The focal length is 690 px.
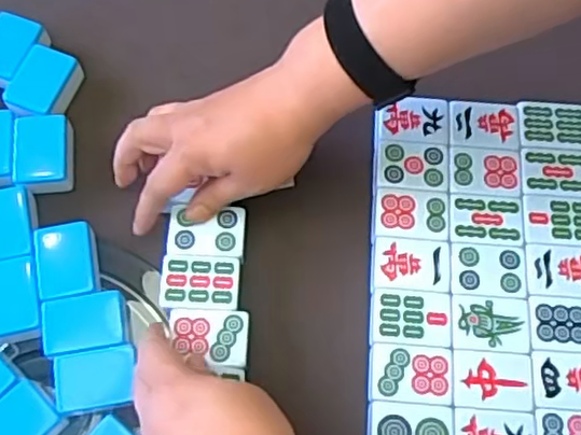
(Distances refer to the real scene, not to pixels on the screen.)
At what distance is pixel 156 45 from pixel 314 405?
30.6 centimetres

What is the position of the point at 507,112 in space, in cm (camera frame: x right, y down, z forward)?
(16.1, -7.8, 51.2)

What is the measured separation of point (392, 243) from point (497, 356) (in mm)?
101

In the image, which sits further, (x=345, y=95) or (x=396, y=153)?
(x=396, y=153)

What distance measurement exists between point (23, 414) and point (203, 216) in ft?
0.556

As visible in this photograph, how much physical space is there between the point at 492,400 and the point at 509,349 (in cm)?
3.6

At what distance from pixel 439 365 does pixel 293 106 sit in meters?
0.194

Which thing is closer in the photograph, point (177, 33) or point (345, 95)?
point (345, 95)

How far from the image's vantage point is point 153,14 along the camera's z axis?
557mm

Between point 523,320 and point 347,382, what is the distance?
12.7 centimetres

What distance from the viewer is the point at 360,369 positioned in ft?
1.588

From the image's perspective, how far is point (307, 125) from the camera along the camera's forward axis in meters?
0.411

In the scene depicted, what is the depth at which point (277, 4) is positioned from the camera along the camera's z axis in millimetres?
564

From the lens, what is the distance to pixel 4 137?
0.493m

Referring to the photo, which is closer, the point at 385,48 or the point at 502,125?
the point at 385,48

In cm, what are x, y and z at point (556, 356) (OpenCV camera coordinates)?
(17.5, 9.2, 45.3)

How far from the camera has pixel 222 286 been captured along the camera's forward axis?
46.3 cm

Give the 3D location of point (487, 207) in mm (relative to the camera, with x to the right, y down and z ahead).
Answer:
(140, -7, 489)

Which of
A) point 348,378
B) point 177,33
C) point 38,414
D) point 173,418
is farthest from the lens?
point 177,33

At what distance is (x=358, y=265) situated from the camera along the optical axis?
1.687 ft

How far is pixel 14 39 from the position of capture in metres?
0.519

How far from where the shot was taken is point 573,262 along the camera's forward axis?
47.6 centimetres

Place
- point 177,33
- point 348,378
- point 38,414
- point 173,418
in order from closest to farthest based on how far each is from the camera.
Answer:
point 173,418 → point 38,414 → point 348,378 → point 177,33
